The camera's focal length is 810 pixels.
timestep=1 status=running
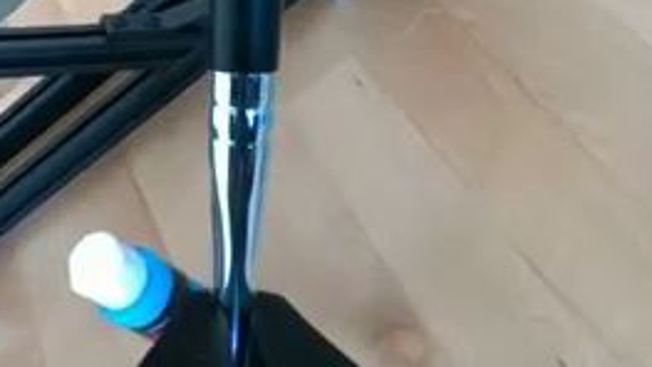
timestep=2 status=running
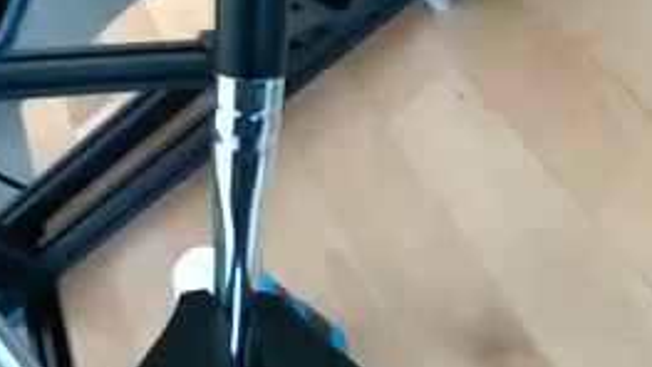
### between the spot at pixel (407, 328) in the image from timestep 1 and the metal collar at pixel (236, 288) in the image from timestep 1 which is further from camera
The spot at pixel (407, 328) in the image from timestep 1.

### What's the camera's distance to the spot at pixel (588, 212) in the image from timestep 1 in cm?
~34.9 centimeters.

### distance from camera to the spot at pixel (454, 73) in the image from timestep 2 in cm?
~43.6 centimeters.

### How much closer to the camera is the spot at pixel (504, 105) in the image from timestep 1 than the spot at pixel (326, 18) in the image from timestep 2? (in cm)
8.1 centimeters.

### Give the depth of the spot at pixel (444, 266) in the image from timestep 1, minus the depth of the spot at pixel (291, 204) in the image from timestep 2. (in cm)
-8.7 centimeters.

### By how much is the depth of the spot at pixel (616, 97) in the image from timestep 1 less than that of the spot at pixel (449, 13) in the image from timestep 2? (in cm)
9.1 centimeters.

